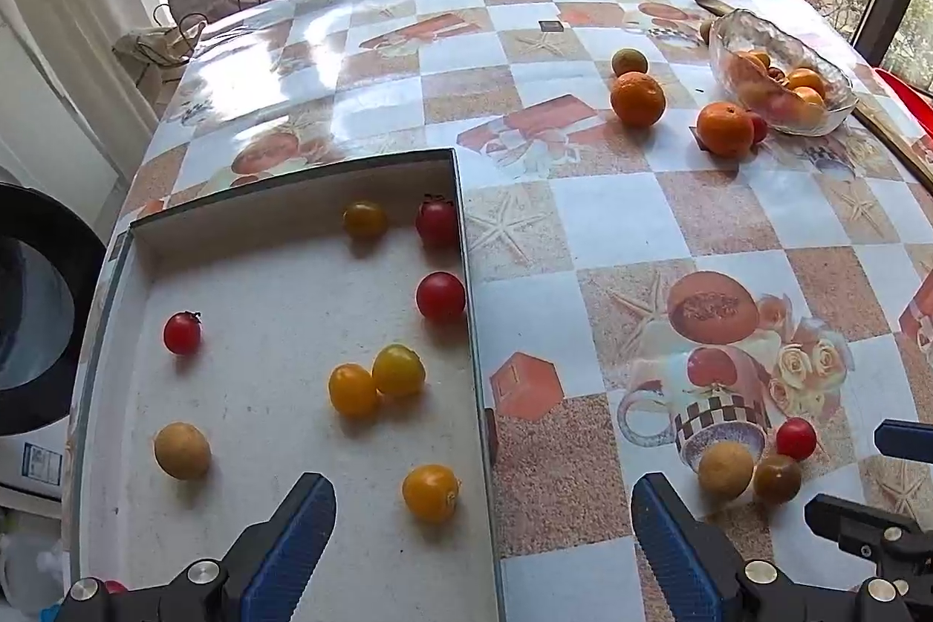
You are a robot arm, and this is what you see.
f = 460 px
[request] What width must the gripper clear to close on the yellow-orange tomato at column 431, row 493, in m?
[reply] That'd be about 0.022 meters.
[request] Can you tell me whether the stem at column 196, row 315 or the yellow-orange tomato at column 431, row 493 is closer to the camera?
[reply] The yellow-orange tomato sits closer.
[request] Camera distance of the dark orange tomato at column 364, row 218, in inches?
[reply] 8.7 inches or so.
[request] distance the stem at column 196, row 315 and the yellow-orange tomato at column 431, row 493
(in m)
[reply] My estimate is 0.158 meters.
